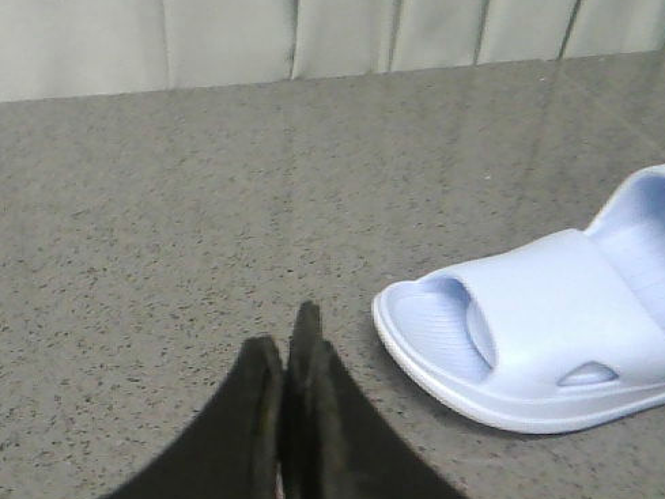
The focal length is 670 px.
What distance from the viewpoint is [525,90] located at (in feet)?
2.165

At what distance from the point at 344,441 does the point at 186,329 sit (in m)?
0.311

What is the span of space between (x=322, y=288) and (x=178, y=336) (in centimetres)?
9.4

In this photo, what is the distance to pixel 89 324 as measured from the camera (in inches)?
15.06

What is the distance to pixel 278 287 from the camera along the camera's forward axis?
0.416 metres

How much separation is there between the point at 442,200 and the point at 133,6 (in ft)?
1.013

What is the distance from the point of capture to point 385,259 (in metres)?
0.444

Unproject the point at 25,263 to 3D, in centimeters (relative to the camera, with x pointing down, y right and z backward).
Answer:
(0.9, -19.8, -42.1)

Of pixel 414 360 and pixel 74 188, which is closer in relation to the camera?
pixel 414 360

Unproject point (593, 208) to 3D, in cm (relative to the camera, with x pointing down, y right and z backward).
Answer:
(-3.0, 19.1, -50.3)

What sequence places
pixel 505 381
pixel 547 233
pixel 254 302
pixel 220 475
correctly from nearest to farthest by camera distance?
pixel 220 475 < pixel 505 381 < pixel 254 302 < pixel 547 233

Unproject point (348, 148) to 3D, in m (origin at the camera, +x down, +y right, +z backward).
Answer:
(-0.084, 0.014, -0.555)

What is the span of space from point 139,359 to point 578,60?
1.884 feet

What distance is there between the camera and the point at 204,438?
83mm

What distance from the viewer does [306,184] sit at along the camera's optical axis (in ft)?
1.674

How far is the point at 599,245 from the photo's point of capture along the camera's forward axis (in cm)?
38.2

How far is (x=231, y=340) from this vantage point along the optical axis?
37.9 centimetres

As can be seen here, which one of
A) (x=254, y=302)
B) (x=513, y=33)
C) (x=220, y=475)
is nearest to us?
(x=220, y=475)

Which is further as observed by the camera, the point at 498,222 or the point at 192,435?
the point at 498,222

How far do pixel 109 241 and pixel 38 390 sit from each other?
0.418 feet

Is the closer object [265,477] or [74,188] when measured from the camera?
[265,477]

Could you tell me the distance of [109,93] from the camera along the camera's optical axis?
1.987 ft

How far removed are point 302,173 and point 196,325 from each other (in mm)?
181
